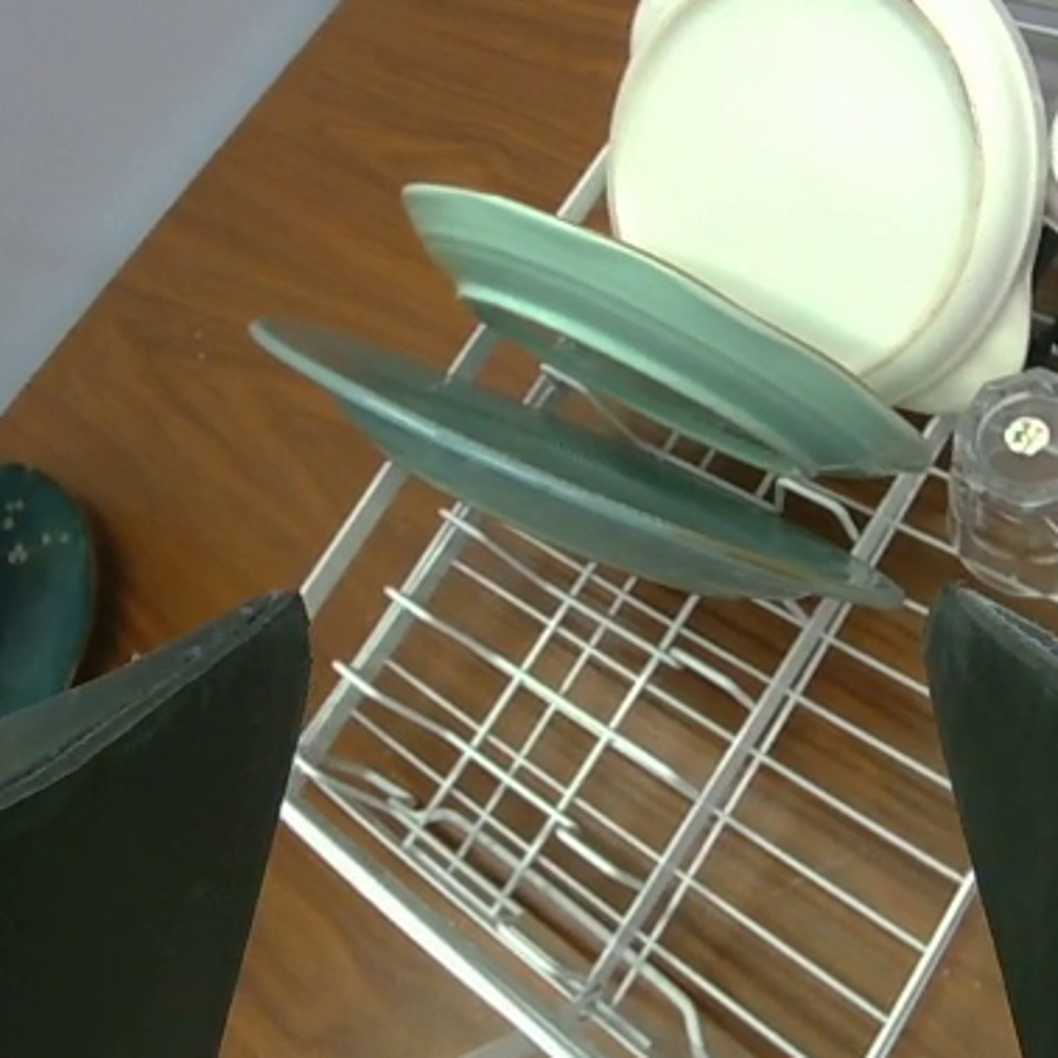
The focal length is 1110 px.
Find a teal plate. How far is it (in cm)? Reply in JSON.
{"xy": [617, 320], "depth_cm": 30.2}
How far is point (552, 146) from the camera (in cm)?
63.4
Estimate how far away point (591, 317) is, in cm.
30.6
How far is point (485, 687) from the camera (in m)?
0.508
